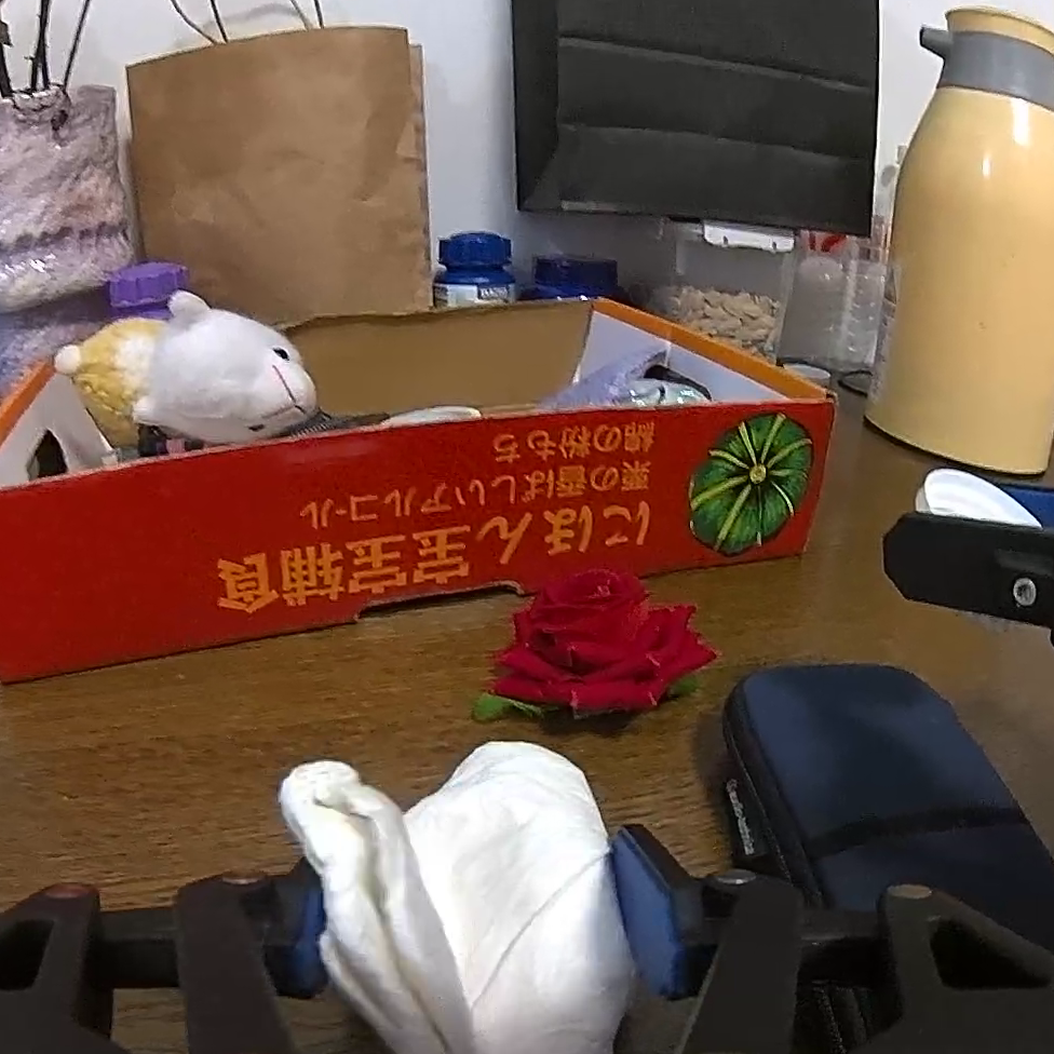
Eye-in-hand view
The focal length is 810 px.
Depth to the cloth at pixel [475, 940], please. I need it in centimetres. 12.0
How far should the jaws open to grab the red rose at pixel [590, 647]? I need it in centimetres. 5.8
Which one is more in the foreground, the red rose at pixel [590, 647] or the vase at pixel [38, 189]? red rose
